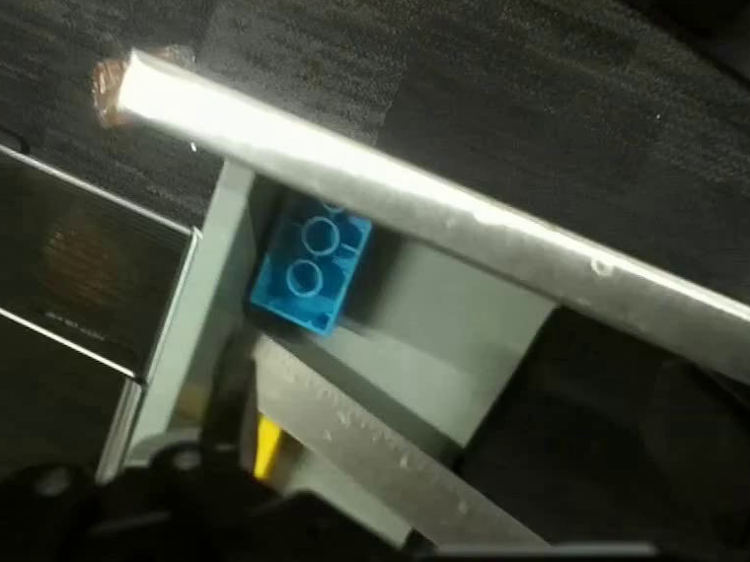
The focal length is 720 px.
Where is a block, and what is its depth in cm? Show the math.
Pixel: (312, 262)
Opposite edges: (267, 248), (351, 280)
Span in the image = √((351 - 267)² + (280 - 248)²) = 90 px
Real span ≈ 3.1 cm
Distance = focal length · real span / span in the image = 720 · 3.1 / 90 = 24.8 cm
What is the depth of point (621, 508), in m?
0.241
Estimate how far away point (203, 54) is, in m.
1.218
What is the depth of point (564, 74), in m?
1.095
